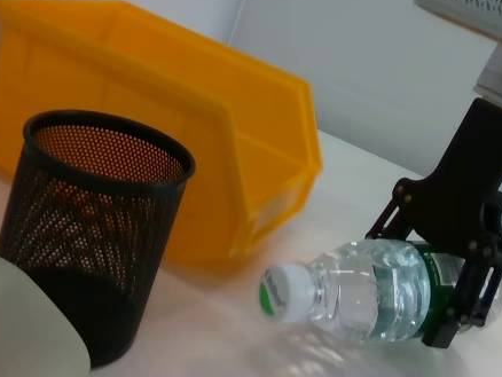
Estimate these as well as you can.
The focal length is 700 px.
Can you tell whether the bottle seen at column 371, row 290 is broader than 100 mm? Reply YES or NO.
NO
